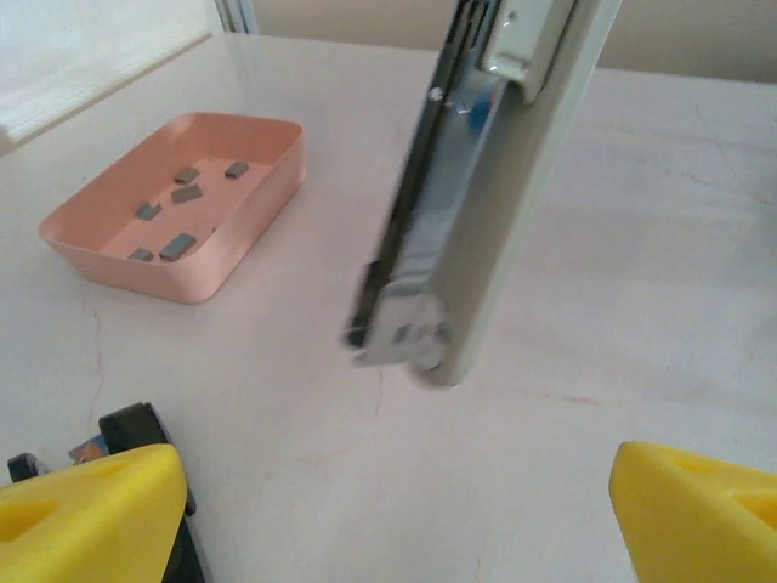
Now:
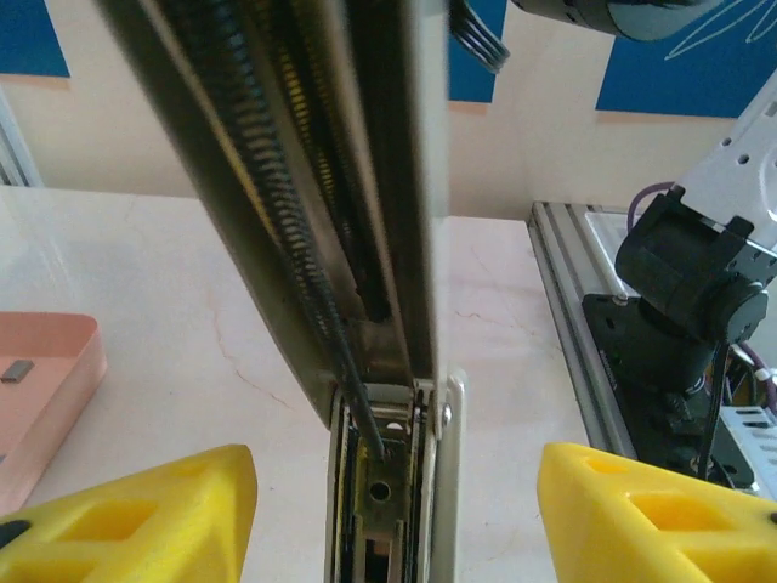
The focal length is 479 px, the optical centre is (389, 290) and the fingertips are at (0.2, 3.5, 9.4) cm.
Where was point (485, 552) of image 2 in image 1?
[662, 391]
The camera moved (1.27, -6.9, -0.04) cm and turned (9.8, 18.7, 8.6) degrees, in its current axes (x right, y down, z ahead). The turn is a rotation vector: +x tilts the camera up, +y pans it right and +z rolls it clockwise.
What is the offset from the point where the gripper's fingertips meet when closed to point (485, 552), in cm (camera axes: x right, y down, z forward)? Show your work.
Same point in image 1: (662, 391)
Lens distortion: small
Without the rotation = (662, 391) rotated by (-9.8, -18.7, -8.6) degrees = (505, 434)
Shift in y = 434 − 552 = -118 px
Pixels from centre = 434 − 290 = 144 px
Depth = (focal length × move down − pixels from centre × move ahead) / shift = (479 × (-6.9) − 144 × (-0.04)) / (-118) = (-3305.1 − (-5.76)) / (-118) = -3299.34 / (-118) = 28.0 cm
Right of the camera = (x − centre x) × depth / focal length = (485 − 389) × 28.0 / 479 = 5.6 cm
Down from the camera = (y − centre y) × depth / focal length = (552 − 290) × 28.0 / 479 = 15.3 cm
From the fingertips = (right, down, depth) − fingertips = (5.6, 15.3, 28.0) − (0.2, 3.5, 9.4) = (5.4, 11.8, 18.6) cm
Is that point where the fingertips would close? no
